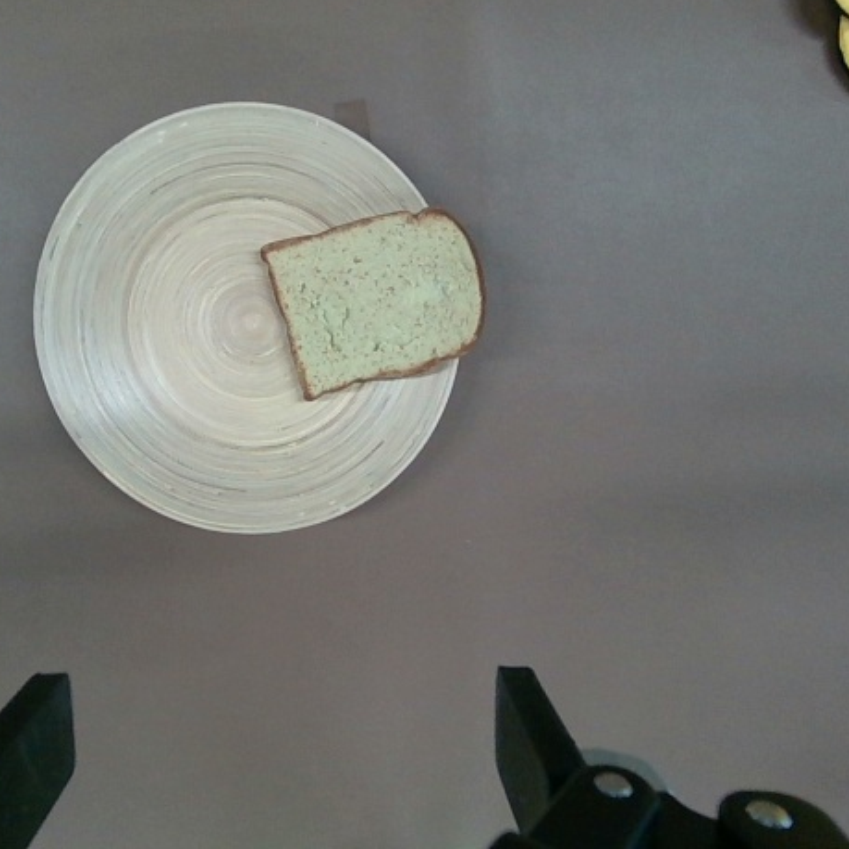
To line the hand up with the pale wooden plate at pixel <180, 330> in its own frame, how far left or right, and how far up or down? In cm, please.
10.4 centimeters left and 9.1 centimeters up
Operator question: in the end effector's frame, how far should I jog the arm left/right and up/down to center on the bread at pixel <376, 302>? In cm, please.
3.9 centimeters right and 10.9 centimeters up
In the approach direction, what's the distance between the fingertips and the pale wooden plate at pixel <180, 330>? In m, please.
0.378 meters
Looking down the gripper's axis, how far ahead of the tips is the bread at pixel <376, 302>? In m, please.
0.342 meters
